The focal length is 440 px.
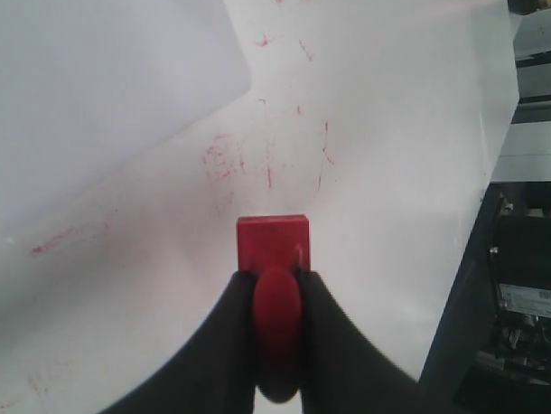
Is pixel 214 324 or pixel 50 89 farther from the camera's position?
pixel 50 89

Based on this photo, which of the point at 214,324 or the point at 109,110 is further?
the point at 109,110

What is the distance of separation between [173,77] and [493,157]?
440mm

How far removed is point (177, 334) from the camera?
14.8cm

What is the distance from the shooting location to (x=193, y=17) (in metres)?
0.15

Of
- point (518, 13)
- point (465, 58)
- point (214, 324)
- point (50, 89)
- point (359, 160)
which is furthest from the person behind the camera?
point (518, 13)

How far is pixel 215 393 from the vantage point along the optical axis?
0.221 feet

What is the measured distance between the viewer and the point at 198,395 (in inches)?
2.63

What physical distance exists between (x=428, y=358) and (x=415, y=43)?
227mm

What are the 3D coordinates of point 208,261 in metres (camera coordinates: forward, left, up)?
(0.158, 0.024, -0.019)

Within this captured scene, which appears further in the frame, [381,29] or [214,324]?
[381,29]

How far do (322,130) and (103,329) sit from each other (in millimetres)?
137

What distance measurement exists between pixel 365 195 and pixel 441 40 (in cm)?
18.3

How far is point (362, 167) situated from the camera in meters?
0.25

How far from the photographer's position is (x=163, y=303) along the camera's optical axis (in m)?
0.14

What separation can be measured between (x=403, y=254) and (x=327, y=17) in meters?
0.16

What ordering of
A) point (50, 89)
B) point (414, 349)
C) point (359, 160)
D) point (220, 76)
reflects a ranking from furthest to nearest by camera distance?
point (414, 349) > point (359, 160) > point (220, 76) > point (50, 89)

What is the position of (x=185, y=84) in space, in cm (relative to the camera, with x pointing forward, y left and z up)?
(14.9, 3.0, 4.2)

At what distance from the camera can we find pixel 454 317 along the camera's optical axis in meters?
0.39

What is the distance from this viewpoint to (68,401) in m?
0.12

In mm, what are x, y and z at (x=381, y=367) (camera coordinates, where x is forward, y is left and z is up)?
(75, -17, -26)

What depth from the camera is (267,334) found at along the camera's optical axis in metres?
0.10

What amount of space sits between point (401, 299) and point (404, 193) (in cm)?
6.9
